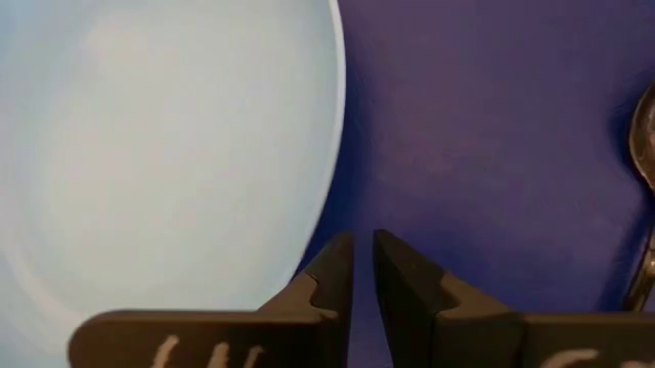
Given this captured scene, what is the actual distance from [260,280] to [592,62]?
153 mm

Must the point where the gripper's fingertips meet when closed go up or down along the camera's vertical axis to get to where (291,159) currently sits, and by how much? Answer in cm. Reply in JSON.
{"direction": "up", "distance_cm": 3.0}

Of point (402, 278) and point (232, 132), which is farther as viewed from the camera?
point (232, 132)

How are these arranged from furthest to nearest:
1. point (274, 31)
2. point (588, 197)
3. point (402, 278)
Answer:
point (274, 31) > point (588, 197) > point (402, 278)

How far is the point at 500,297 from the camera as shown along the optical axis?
0.123 meters

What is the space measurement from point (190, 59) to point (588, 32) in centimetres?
17.1

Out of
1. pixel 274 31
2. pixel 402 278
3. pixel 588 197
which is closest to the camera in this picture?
pixel 402 278

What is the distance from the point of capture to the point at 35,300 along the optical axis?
0.549 ft

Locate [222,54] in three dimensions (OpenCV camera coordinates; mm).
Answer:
(-51, -63, 158)

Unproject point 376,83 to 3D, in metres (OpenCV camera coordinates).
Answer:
(0.021, -0.045, 0.144)

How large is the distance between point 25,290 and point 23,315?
0.012 meters

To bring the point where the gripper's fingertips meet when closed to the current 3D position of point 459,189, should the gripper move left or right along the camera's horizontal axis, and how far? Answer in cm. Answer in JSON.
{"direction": "right", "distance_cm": 4.1}

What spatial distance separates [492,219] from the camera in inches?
4.98

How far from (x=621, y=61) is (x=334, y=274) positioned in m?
0.130

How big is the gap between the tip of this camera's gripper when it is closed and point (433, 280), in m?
0.042

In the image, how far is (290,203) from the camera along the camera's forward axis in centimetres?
14.0

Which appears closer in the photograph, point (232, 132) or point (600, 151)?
point (600, 151)

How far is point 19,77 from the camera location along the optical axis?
18.1 centimetres

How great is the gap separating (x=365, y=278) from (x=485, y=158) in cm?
6.8

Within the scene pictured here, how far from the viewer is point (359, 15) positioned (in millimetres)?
149

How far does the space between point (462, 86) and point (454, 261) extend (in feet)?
0.230

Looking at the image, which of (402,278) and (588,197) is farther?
(588,197)

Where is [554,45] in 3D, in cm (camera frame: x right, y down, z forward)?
(8.6, -5.4, 12.5)

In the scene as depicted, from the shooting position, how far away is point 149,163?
166mm

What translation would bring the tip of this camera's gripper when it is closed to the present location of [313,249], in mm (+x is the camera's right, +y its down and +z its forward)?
(-17, 9, 36)

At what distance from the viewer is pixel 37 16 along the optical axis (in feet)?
0.590

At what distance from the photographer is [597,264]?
11.5cm
